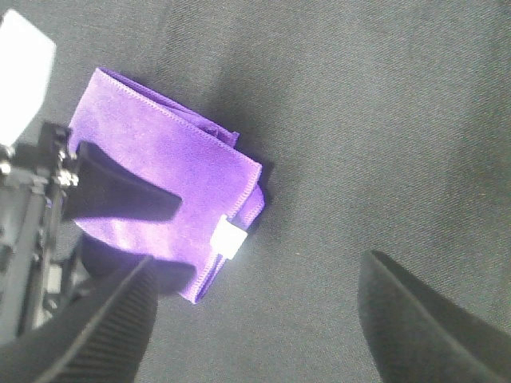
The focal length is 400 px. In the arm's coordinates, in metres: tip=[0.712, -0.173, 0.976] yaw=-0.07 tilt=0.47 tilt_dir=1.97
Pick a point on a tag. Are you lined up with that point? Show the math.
Tag: at (231, 237)
Spot straight below the gripper: (307, 229)
Gap right in the picture ~ -0.063 m
Gap up in the picture ~ -0.006 m
Picture right, in the arm's axes = (cos(yaw), sin(yaw)) = (cos(-0.07), sin(-0.07)) = (0.998, -0.070)
Picture up, in the arm's axes = (-sin(yaw), cos(yaw)) = (0.070, 0.998)
Move = gap right * picture right + gap up * picture up = -0.063 * (0.998, -0.070) + (-0.006) * (0.070, 0.998) = (-0.063, -0.002) m
New position = tip + move = (0.712, -0.173) + (-0.063, -0.002) = (0.649, -0.175) m
Length of the move = sqrt((-0.063)**2 + (-0.002)**2) = 0.063 m
Lined up (within 0.02 m)? 0.063 >= 0.02, so no
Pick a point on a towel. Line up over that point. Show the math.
Towel: at (160, 175)
Spot straight below the gripper: (307, 229)
Gap right in the picture ~ -0.123 m
Gap up in the picture ~ 0.045 m
Picture right, in the arm's axes = (cos(yaw), sin(yaw)) = (cos(-0.07), sin(-0.07)) = (0.998, -0.070)
Picture up, in the arm's axes = (-sin(yaw), cos(yaw)) = (0.070, 0.998)
Move = gap right * picture right + gap up * picture up = -0.123 * (0.998, -0.070) + 0.045 * (0.070, 0.998) = (-0.120, 0.054) m
New position = tip + move = (0.712, -0.173) + (-0.120, 0.054) = (0.592, -0.119) m
Length of the move = sqrt((-0.120)**2 + 0.054**2) = 0.132 m
Already lined up (within 0.02 m)? 0.132 >= 0.02, so no
